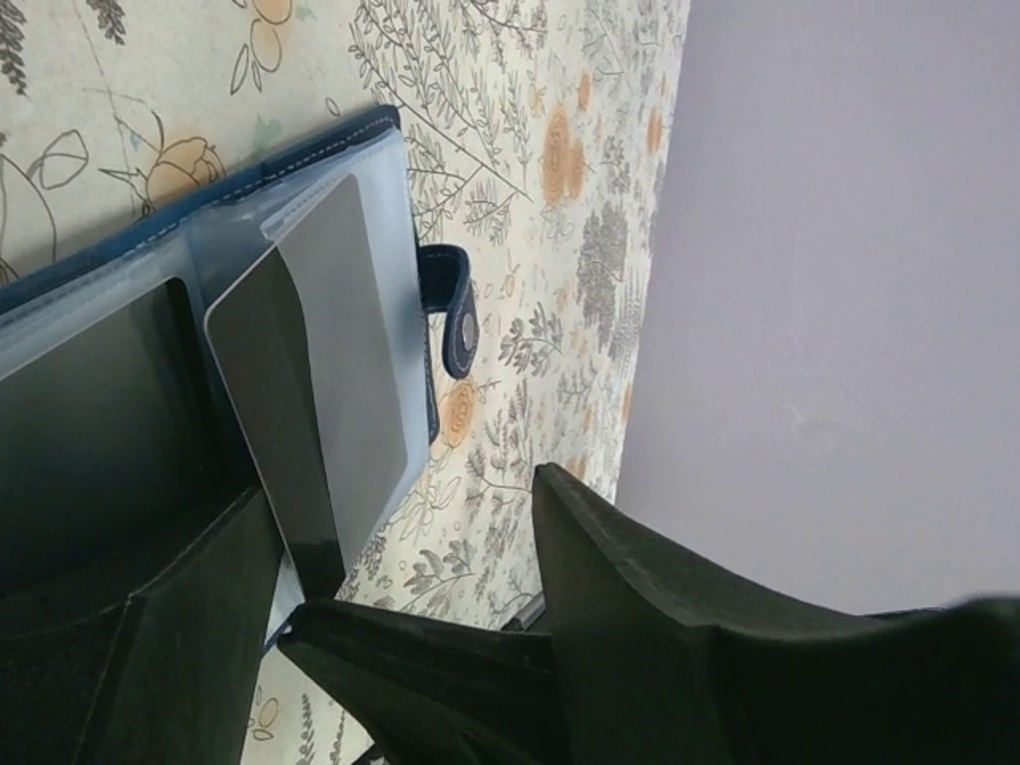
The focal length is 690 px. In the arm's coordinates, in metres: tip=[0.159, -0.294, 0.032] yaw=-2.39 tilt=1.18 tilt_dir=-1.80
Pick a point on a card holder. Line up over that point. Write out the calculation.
Card holder: at (388, 192)
Going straight down, the gripper lands at: (352, 462)
Offset right in the picture: about 0.026 m
Offset up in the picture: about 0.058 m
Picture right, in the arm's axes = (cos(yaw), sin(yaw)) = (cos(-2.39), sin(-2.39)) = (-0.731, -0.683)
Picture up, in the arm's axes = (-sin(yaw), cos(yaw)) = (0.683, -0.731)
Move = offset right * picture right + offset up * picture up = 0.026 * (-0.731, -0.683) + 0.058 * (0.683, -0.731) = (0.021, -0.060) m
Target = tip + move = (0.159, -0.294) + (0.021, -0.060) = (0.180, -0.354) m
Distance to move = sqrt(0.021^2 + (-0.060)^2) = 0.064 m
Lined up before moving (within 0.02 m)? 0.064 >= 0.02, so no
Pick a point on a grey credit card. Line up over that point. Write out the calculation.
Grey credit card: at (317, 375)
Going straight down, the gripper lands at: (352, 462)
Offset right in the picture: about -0.012 m
Offset up in the picture: about 0.025 m
Picture right, in the arm's axes = (cos(yaw), sin(yaw)) = (cos(-2.39), sin(-2.39)) = (-0.731, -0.683)
Picture up, in the arm's axes = (-sin(yaw), cos(yaw)) = (0.683, -0.731)
Move = offset right * picture right + offset up * picture up = -0.012 * (-0.731, -0.683) + 0.025 * (0.683, -0.731) = (0.026, -0.010) m
Target = tip + move = (0.159, -0.294) + (0.026, -0.010) = (0.185, -0.304) m
Distance to move = sqrt(0.026^2 + (-0.010)^2) = 0.028 m
Lined up before moving (within 0.02 m)? 0.028 >= 0.02, so no
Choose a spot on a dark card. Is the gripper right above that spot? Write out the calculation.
Dark card: at (47, 448)
Going straight down, the gripper lands at: (352, 462)
Offset right in the picture: about -0.067 m
Offset up in the picture: about 0.030 m
Picture right, in the arm's axes = (cos(yaw), sin(yaw)) = (cos(-2.39), sin(-2.39)) = (-0.731, -0.683)
Picture up, in the arm's axes = (-sin(yaw), cos(yaw)) = (0.683, -0.731)
Move = offset right * picture right + offset up * picture up = -0.067 * (-0.731, -0.683) + 0.030 * (0.683, -0.731) = (0.069, 0.024) m
Target = tip + move = (0.159, -0.294) + (0.069, 0.024) = (0.228, -0.270) m
Distance to move = sqrt(0.069^2 + 0.024^2) = 0.073 m
Lined up (within 0.02 m)? 0.073 >= 0.02, so no
